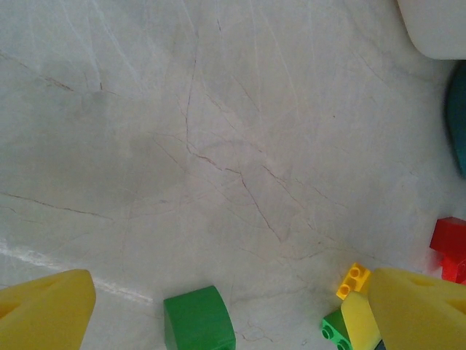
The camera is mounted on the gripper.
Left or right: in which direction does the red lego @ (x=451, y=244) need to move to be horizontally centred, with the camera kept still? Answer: Left
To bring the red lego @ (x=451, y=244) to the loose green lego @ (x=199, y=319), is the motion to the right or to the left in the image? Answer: Left
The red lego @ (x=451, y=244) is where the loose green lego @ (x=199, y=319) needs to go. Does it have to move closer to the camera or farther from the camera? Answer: Farther
